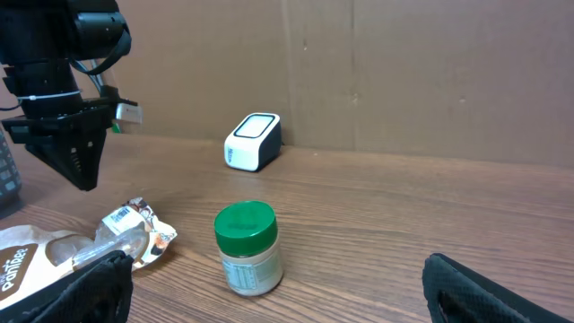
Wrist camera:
How far does the TCP still need to travel forward to reach the level of the white label near 124,219?
A: 566 millimetres
B: 253 millimetres
C: 378 millimetres
Answer:
B
how much further forward from fingertips to the green-lidded jar near 246,221
A: 278 millimetres
B: 115 millimetres
C: 179 millimetres
D: 74 millimetres
Answer:
C
left/right distance from the fingertips to the green-lidded jar near 246,221
A: left 41 millimetres
B: right 41 millimetres
Answer:
A
